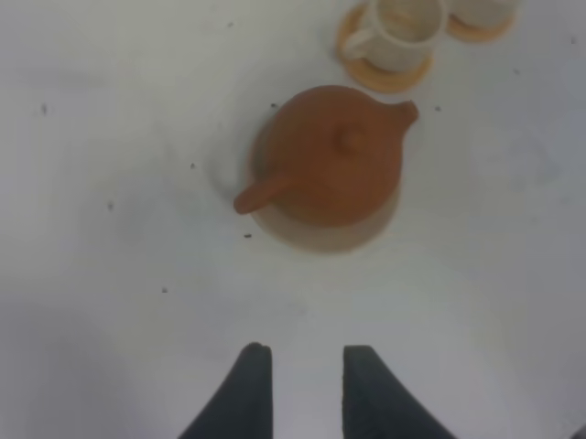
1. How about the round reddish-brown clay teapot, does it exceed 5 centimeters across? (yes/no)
yes
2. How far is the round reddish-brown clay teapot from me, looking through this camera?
approximately 32.5 centimeters
